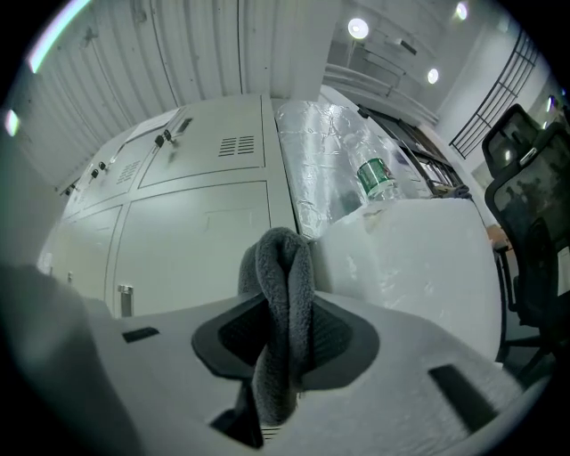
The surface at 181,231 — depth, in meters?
0.157 m, roughly.
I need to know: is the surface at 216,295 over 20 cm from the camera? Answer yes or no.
No.
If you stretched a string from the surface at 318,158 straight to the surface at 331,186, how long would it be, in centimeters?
Around 9.4 cm, point to point.
